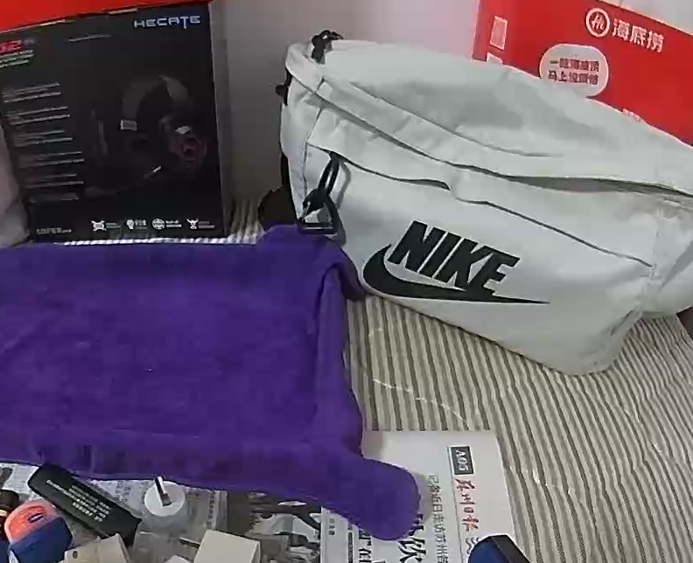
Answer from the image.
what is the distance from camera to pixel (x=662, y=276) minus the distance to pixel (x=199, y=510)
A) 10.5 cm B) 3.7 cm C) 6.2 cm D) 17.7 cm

C

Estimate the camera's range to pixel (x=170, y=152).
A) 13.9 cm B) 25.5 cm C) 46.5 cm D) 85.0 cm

C

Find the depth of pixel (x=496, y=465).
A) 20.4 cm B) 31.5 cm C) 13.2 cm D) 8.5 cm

B

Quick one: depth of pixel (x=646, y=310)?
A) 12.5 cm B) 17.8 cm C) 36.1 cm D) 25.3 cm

C

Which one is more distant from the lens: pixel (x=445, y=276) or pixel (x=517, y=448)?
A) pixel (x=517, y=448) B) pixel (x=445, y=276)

B

